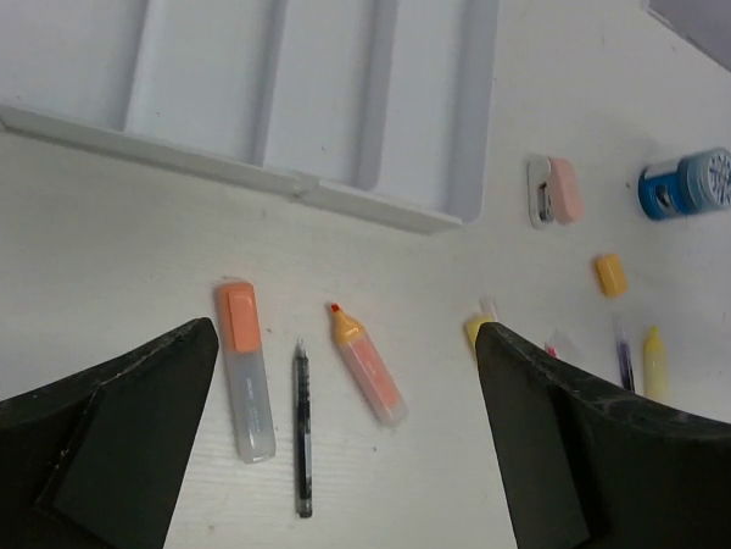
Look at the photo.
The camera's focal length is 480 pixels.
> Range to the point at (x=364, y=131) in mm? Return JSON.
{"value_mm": 369}
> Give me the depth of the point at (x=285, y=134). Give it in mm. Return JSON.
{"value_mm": 340}
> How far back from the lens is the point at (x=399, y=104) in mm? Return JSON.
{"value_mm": 388}
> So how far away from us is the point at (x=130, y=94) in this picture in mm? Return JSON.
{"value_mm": 292}
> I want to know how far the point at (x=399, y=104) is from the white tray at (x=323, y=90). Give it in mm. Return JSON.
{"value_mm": 67}
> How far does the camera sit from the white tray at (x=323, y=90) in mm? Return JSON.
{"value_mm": 356}
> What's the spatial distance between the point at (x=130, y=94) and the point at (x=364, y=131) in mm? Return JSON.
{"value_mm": 163}
